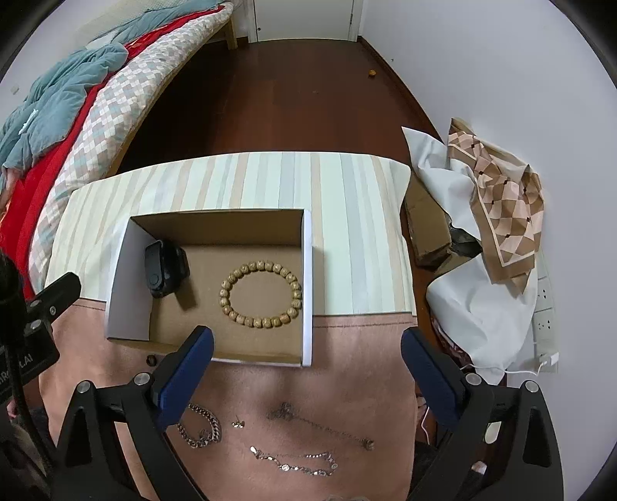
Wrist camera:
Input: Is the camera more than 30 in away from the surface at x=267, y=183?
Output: No.
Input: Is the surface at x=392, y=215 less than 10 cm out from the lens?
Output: No.
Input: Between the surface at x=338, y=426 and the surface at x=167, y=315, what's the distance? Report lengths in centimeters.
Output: About 21.1 cm.
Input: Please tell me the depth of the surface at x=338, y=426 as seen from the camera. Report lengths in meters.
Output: About 0.192 m.
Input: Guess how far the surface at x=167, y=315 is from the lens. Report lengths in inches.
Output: About 8.7 in.
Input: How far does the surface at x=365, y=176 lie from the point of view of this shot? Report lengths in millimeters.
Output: About 286 mm.
